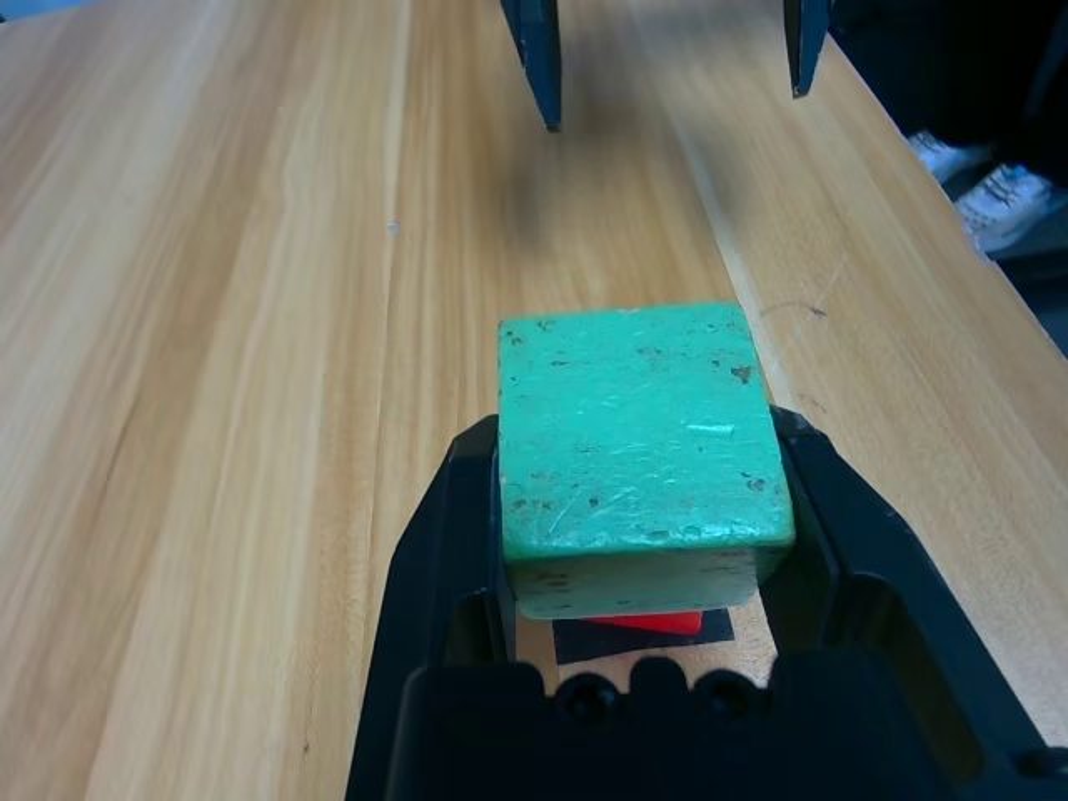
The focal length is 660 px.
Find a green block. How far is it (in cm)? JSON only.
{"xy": [646, 496], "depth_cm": 9.6}
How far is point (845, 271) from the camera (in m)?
0.247
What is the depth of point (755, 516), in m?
0.093
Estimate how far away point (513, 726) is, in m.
0.059
